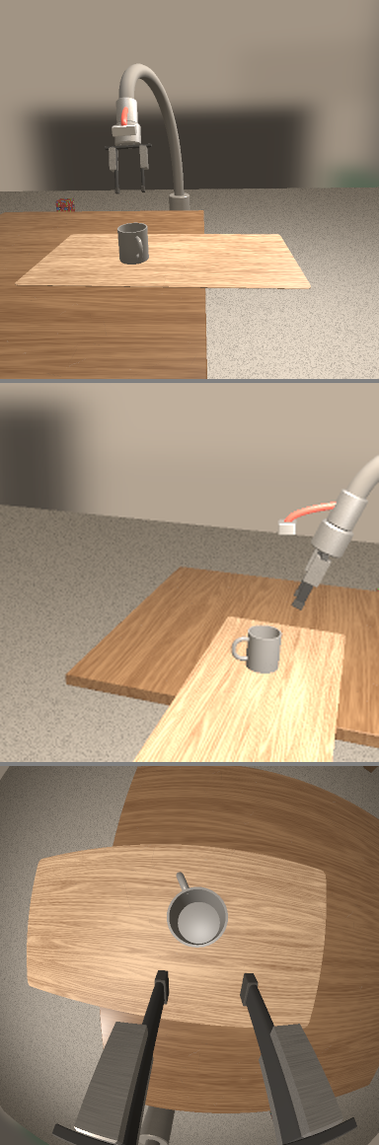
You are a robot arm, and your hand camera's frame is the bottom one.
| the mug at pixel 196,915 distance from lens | 30 centimetres |
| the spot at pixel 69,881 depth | 31 centimetres |
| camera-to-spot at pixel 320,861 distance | 27 centimetres |
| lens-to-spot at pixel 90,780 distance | 109 centimetres |
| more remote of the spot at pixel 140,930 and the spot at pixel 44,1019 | the spot at pixel 44,1019 |
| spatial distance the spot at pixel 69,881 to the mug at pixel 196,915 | 27 centimetres |
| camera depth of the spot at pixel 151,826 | 29 centimetres |
